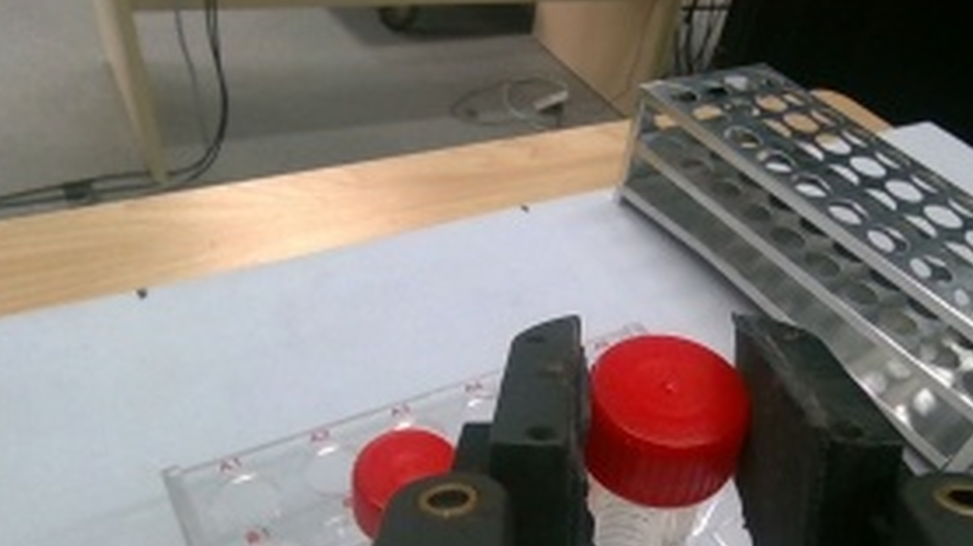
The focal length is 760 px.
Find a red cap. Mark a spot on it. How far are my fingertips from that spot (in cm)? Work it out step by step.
Where the fingertips would meet: pixel (648, 384), depth ≈ 11.2 cm
Red cap: pixel (407, 453), depth ≈ 14.2 cm
Forward = object depth - fingertip depth = 14.2 - 11.2 = 3.0 cm
Right of the fingertips ≈ -4.2 cm
Down from the fingertips ≈ 1.3 cm
Distance = √(forward² + right² + down²) = √(3.0² + (-4.2)² + 1.3²) = 5.3 cm
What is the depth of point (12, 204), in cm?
141.5
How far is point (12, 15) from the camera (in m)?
1.92
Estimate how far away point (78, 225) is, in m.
0.39
